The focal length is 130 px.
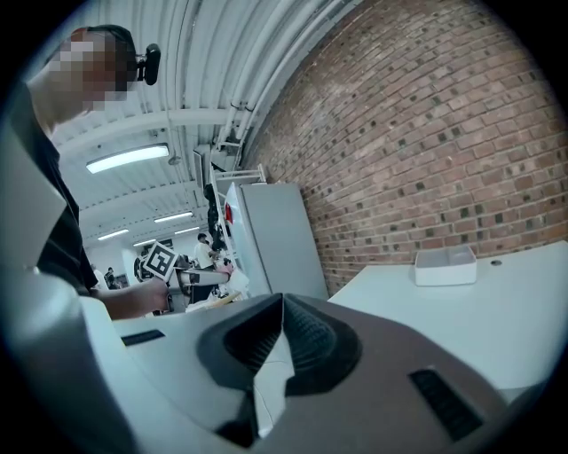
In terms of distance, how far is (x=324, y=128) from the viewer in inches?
32.88

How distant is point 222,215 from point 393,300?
1.409m

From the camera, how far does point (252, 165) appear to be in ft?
6.426

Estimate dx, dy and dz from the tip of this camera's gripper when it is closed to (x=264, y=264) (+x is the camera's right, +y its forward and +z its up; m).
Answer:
(-0.128, 0.730, -0.195)

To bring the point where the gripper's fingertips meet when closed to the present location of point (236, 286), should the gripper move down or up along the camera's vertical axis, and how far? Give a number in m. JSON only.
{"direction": "down", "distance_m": 0.094}

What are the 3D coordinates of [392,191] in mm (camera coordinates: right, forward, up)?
(580, 598, 185)

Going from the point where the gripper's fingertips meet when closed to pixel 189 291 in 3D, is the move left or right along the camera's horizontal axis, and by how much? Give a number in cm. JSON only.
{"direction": "left", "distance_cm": 22.1}

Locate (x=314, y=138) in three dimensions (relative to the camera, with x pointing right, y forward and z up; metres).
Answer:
(0.232, 0.933, 0.689)

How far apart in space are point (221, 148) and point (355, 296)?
234.1 centimetres

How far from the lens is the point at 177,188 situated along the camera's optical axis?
267.3cm

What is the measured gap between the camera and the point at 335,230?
3.205ft

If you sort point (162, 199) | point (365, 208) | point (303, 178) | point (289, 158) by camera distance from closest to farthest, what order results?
point (365, 208)
point (303, 178)
point (289, 158)
point (162, 199)

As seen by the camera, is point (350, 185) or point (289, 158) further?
point (289, 158)

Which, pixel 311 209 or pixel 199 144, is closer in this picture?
pixel 311 209

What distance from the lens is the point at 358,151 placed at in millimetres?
697

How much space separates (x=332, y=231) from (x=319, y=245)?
0.197m

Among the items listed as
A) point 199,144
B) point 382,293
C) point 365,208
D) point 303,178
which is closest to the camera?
point 382,293

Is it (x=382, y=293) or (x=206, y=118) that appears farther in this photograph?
(x=206, y=118)

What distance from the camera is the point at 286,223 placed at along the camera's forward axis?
97.9cm

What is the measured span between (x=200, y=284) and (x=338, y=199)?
0.918 metres

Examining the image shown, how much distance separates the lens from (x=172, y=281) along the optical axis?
218 millimetres

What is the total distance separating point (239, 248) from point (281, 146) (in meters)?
1.100

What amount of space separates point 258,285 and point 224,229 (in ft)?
2.157

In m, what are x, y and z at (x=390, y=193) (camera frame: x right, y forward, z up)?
(0.575, 0.607, 0.177)

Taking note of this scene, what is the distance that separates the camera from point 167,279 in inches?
8.16

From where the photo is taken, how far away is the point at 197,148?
1707mm

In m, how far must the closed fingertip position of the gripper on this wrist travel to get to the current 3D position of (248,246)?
0.793
